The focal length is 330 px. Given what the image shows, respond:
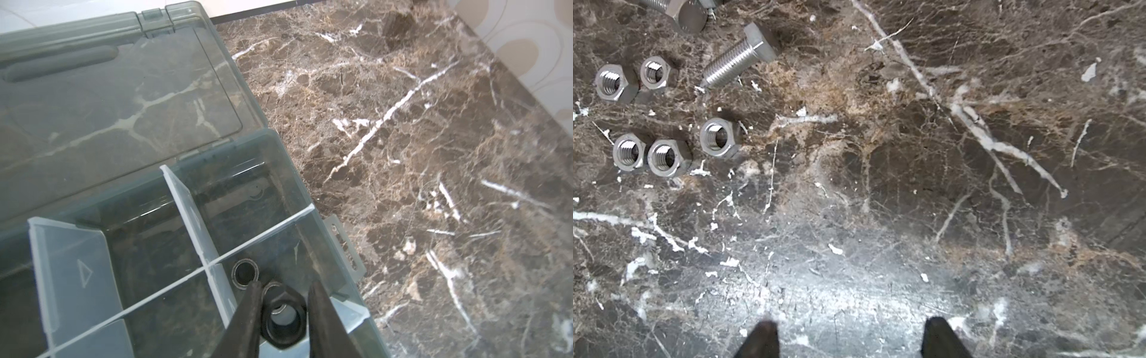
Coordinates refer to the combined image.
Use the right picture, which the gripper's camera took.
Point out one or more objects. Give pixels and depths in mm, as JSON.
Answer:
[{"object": "tabletop", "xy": [1043, 112], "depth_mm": 197}]

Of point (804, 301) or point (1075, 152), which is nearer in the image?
point (1075, 152)

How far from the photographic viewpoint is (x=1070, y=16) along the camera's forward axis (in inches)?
7.56

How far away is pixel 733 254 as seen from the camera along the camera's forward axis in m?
0.228

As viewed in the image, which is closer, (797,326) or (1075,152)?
(1075,152)

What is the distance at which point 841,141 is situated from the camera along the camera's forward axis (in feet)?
0.701

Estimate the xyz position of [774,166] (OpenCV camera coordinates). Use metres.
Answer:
(-0.057, -0.008, 0.220)

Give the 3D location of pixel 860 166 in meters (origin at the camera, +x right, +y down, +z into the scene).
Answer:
(0.000, -0.008, 0.213)

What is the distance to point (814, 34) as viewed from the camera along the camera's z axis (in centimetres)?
21.1

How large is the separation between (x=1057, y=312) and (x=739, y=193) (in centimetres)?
20.7

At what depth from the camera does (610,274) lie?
24.1 cm

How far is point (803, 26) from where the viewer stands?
0.695 feet

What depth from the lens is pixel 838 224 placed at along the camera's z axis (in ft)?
0.713

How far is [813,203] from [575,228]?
0.182 meters

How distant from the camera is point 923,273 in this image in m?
0.212

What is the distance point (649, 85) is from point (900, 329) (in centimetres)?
22.3

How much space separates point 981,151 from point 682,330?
0.752ft

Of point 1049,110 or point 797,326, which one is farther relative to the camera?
point 797,326
